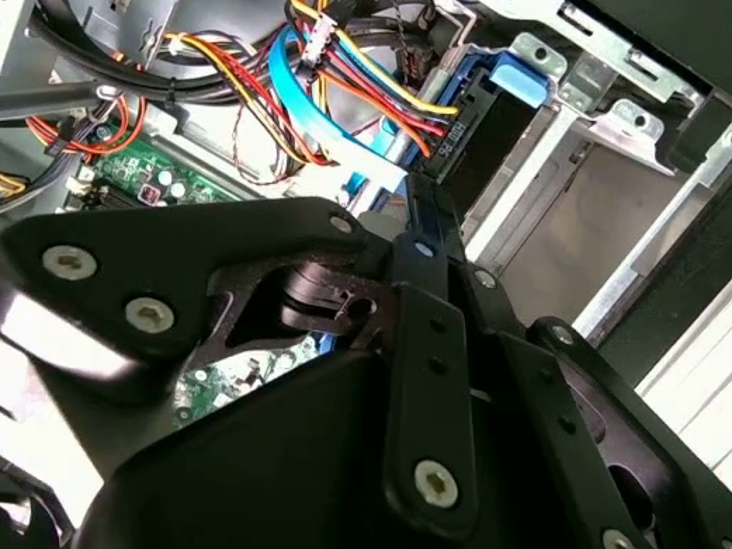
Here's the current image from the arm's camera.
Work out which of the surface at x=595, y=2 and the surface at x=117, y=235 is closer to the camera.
The surface at x=117, y=235
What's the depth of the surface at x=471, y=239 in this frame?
About 18.4 cm
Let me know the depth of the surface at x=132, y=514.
About 5.7 cm
